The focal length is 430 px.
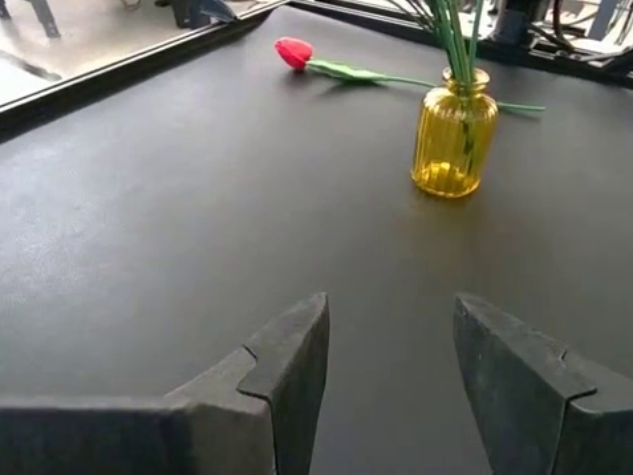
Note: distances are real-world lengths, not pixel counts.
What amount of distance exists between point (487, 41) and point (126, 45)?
313.9cm

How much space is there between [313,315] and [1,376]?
9.82 inches

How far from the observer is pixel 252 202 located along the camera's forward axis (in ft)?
1.197

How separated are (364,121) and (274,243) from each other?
7.97 inches

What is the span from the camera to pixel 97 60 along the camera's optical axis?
2924mm

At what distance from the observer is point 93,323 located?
280 millimetres

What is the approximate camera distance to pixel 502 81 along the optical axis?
20.79 inches

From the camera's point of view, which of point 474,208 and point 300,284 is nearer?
point 300,284

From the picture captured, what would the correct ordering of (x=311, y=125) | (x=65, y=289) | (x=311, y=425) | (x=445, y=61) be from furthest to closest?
(x=445, y=61) → (x=311, y=125) → (x=65, y=289) → (x=311, y=425)

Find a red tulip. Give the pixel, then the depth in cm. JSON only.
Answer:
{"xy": [293, 52], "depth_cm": 54.0}

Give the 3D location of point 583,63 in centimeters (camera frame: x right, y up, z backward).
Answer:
(34.7, 22.8, -52.7)

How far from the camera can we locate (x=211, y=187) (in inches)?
14.97

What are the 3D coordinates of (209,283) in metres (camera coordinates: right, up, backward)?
(-0.072, -0.031, -0.301)

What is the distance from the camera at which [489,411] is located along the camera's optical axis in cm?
8.2

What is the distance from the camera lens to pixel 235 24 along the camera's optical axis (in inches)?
25.89

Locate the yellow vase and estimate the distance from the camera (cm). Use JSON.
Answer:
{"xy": [455, 135], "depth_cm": 32.5}

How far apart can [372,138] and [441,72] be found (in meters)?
0.192

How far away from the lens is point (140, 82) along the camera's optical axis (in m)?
0.541

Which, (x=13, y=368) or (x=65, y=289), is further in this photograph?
(x=65, y=289)
